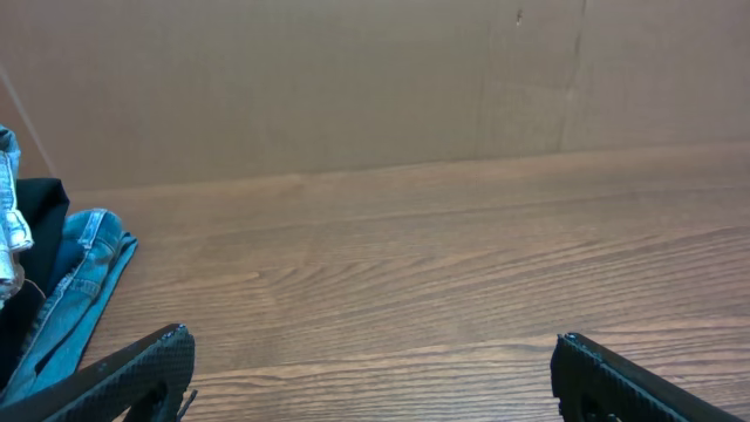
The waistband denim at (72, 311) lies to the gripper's left.
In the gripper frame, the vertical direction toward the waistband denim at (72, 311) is down.
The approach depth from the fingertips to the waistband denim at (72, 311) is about 18cm.
